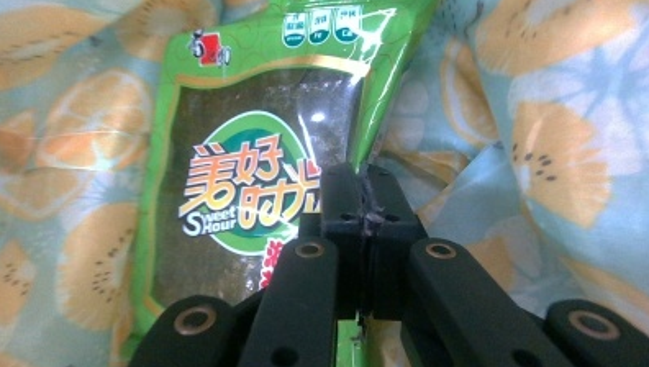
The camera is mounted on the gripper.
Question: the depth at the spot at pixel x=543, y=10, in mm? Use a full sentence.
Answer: The spot at pixel x=543, y=10 appears at a camera distance of 88 mm.

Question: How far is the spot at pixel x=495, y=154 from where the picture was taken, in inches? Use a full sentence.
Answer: From where the picture was taken, the spot at pixel x=495, y=154 is about 3.9 in away.

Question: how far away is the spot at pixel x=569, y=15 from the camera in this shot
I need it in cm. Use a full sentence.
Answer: From the viewpoint of this photo, the spot at pixel x=569, y=15 is 8.2 cm away.

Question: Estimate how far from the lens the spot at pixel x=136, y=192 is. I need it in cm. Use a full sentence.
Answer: In this image, the depth of the spot at pixel x=136, y=192 is roughly 13.4 cm.

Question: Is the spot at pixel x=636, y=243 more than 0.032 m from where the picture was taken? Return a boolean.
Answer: True

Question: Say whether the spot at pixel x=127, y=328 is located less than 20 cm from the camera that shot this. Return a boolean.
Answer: True

